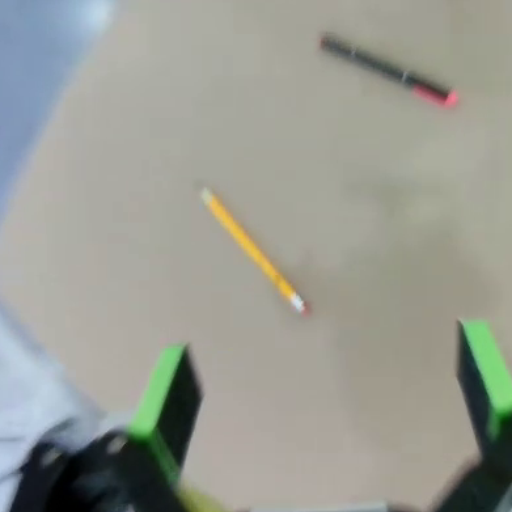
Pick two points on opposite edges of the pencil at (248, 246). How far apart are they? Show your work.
Actual span ≈ 15.3 cm
Edges: (201, 190), (306, 314)
Span in pixels = √((306 - 201)² + (314 - 190)²) = 162 px
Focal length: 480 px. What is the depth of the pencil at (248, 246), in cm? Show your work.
Depth = focal length · actual span / span in pixels = 480 · 15.3 / 162 = 45.3 cm
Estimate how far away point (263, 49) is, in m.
0.44
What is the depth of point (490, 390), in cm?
10.4
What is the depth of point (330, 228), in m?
0.42
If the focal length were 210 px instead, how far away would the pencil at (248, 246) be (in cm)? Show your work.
Depth = focal length · actual span / span in pixels = 210 · 15.3 / 162 = 19.8 cm
